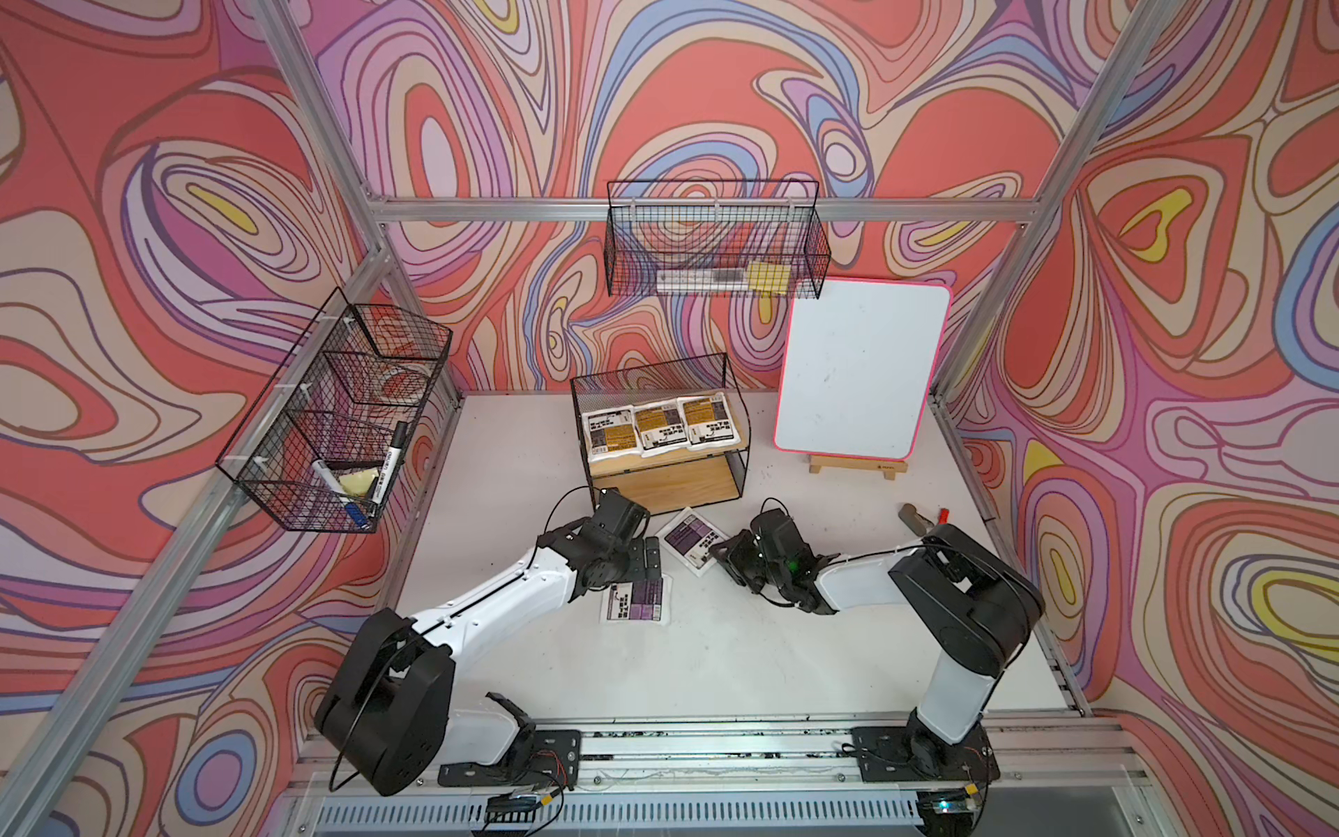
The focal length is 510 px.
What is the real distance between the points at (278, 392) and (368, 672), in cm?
47.6
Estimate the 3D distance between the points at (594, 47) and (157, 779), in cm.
106.3
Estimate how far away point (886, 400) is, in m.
1.010
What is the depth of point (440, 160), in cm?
86.3
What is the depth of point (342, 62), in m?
0.755
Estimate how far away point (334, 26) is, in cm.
72.3
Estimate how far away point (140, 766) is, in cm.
53.1
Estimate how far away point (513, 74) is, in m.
0.781
